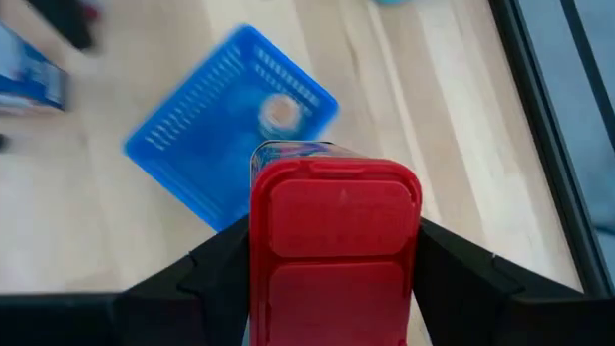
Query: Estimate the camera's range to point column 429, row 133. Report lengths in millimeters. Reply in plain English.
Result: Point column 429, row 133 appears at a camera distance of 367 millimeters.
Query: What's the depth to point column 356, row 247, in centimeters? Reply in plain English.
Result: In this image, the depth of point column 356, row 247 is roughly 8.7 centimeters.
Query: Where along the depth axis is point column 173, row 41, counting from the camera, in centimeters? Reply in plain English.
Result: The estimated depth of point column 173, row 41 from the camera is 32.8 centimeters.
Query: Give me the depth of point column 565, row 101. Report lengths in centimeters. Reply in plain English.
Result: The camera sees point column 565, row 101 at a depth of 138.8 centimeters.
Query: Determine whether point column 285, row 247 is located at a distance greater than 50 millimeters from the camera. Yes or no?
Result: Yes.
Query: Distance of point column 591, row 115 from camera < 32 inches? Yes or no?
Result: No.
